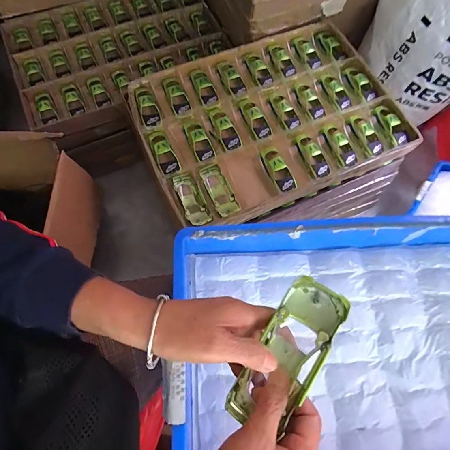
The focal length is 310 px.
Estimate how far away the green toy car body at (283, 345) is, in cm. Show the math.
Endpoints: (323, 284), (243, 424)
Real span ≈ 14.0 cm
Span in the image = √((323 - 243)² + (424 - 284)²) = 161 px
Depth = focal length · real span / span in the image = 310 · 14.0 / 161 = 27.0 cm
